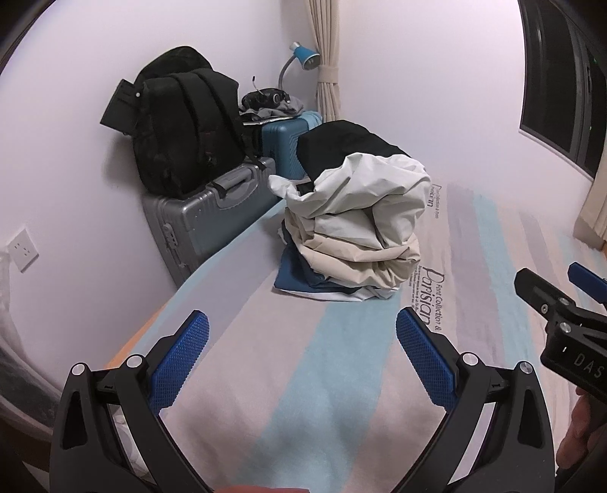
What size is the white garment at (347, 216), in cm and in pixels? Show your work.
Physical size ≈ 25.8 cm
Endpoints: (345, 283), (350, 154)
Apparent size = √((350 - 345)² + (283 - 154)²) = 129 px
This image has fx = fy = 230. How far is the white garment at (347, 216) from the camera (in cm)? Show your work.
Distance = focal length · physical size / apparent size = 230 · 25.8 / 129 = 46.0 cm
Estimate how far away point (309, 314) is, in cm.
49.4
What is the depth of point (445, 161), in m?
1.038
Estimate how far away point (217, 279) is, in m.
0.569
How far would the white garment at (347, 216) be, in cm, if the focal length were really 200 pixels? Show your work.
Distance = focal length · physical size / apparent size = 200 · 25.8 / 129 = 40.0 cm
